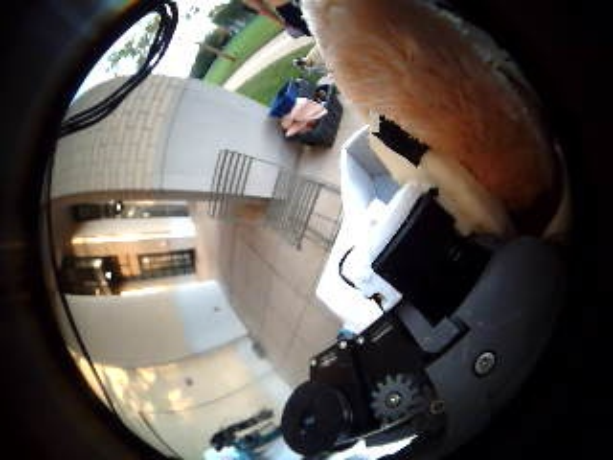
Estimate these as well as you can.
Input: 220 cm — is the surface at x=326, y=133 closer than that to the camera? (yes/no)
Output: Yes.
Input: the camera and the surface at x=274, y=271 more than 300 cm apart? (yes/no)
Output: No.
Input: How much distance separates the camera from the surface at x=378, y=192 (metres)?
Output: From where the picture was taken, the surface at x=378, y=192 is about 0.274 m away.
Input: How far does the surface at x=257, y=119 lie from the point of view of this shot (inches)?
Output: The distance from the camera to the surface at x=257, y=119 is 39.2 in.
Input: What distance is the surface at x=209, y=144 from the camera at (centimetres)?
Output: The surface at x=209, y=144 lies at roughly 82.7 cm from the camera.
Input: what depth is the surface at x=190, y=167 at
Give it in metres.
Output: Looking through the camera, the surface at x=190, y=167 is about 0.792 m away.
